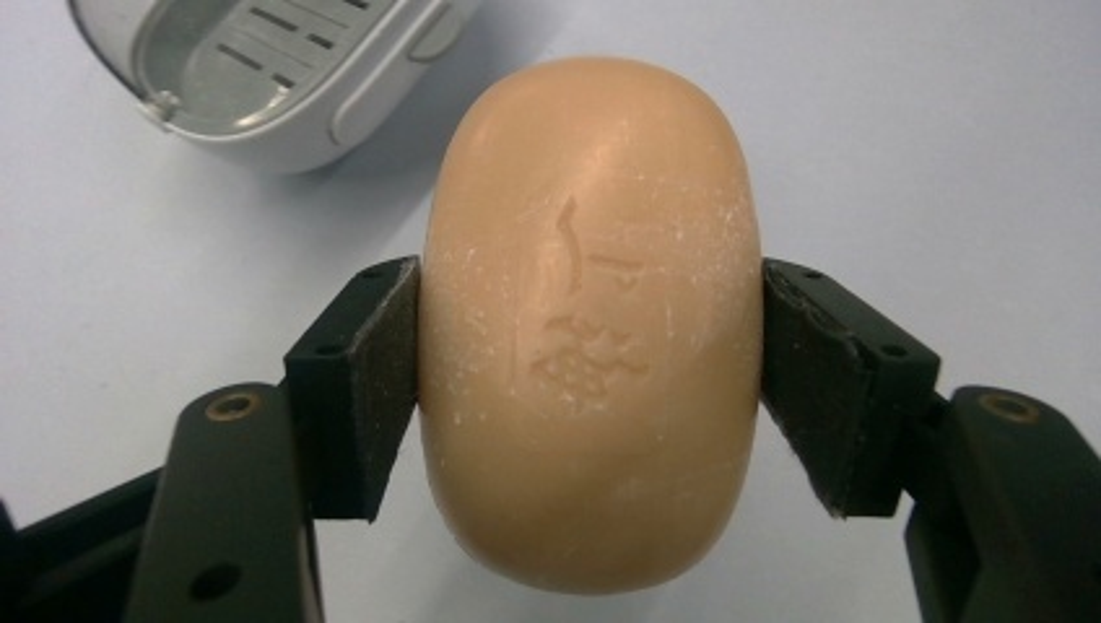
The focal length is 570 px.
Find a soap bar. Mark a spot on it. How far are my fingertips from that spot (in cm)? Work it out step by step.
Where the fingertips would meet: at (575, 287), depth ~ 10.8 cm
Soap bar: at (590, 346), depth ~ 8.3 cm
Forward = object depth - fingertip depth = 8.3 - 10.8 = -2.5 cm
Right of the fingertips ~ 0.1 cm
Down from the fingertips ~ 1.0 cm
Total distance = sqrt(forward**2 + right**2 + down**2) = sqrt((-2.5)**2 + 0.1**2 + 1.0**2) = 2.7 cm
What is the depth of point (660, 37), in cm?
20.5
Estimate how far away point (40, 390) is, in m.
0.187
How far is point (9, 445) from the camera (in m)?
0.184
